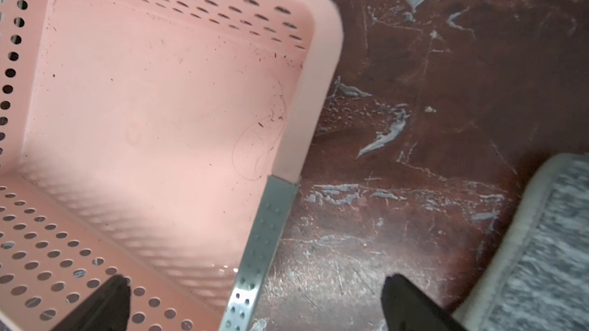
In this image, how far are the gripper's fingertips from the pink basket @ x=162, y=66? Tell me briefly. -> I estimate 6.8 inches.
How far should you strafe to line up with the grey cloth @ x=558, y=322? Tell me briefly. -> Approximately 5.4 inches right.
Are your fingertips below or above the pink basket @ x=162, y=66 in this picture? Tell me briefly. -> The fingertips appear below the pink basket @ x=162, y=66 in the picture.
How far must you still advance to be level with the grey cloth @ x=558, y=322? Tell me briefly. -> About 0.4 inches along the axis.
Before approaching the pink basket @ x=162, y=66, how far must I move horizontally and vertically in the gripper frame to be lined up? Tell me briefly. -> It's 3.0 inches left and 1.5 inches up.
